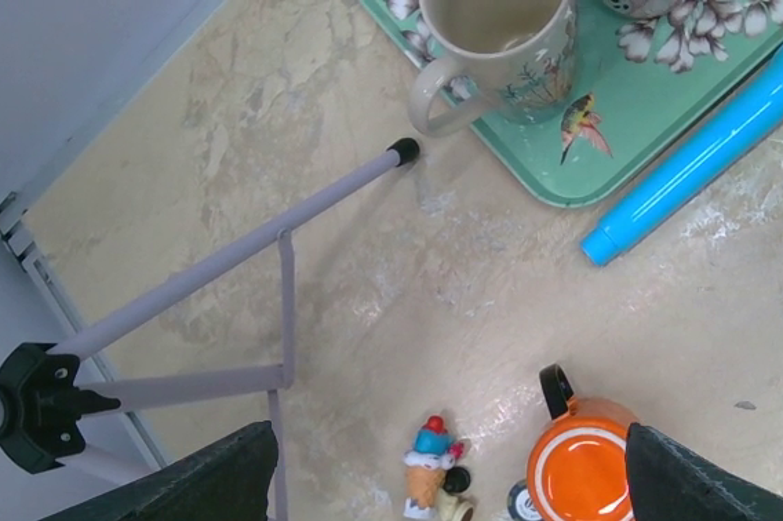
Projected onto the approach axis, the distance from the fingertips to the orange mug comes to 11 cm.
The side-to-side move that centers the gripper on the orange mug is 7 cm to the right.
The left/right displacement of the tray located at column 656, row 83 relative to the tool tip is 14 cm to the right.
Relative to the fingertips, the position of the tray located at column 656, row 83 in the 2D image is higher.
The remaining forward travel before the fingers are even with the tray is 36 cm.
